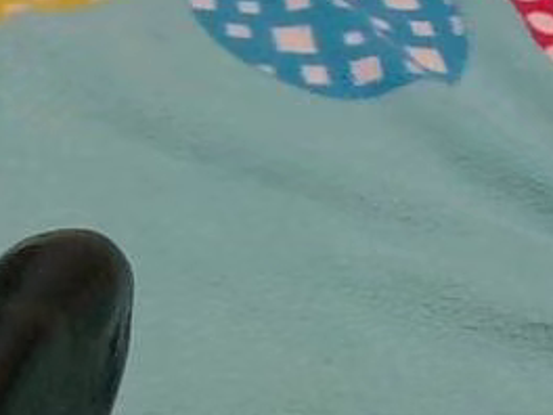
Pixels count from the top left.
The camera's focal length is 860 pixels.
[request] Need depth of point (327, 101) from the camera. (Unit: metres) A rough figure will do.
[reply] Maybe 0.34 m.
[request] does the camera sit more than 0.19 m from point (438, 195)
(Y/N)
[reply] Y
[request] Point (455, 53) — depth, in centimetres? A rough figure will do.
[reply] It's roughly 39 cm from the lens.
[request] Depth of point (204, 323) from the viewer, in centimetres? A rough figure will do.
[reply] Around 24 cm.
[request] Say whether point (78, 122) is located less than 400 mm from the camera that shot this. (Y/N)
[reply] Y
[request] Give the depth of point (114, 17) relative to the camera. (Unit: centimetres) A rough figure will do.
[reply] 35 cm.
